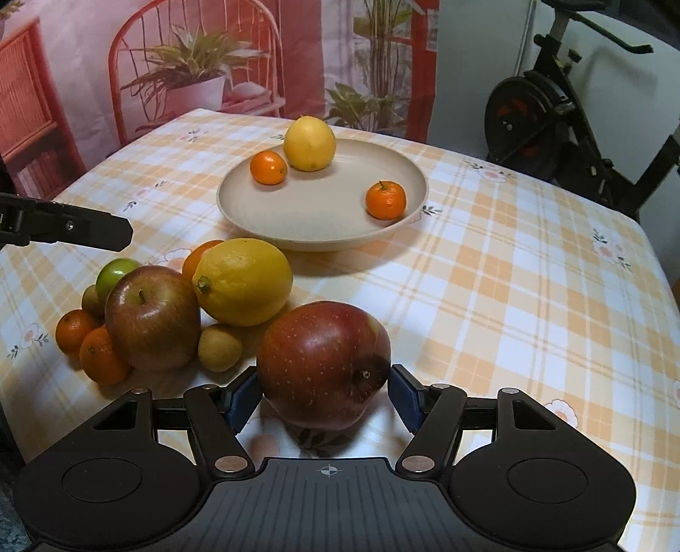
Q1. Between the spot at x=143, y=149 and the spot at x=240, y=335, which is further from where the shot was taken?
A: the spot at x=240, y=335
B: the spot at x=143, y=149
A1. B

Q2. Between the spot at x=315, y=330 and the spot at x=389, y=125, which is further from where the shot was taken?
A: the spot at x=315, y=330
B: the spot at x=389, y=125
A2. B

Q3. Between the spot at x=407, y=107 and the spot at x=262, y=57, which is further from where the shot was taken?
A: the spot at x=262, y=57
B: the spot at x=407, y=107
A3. B

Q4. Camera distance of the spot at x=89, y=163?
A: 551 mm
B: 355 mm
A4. A

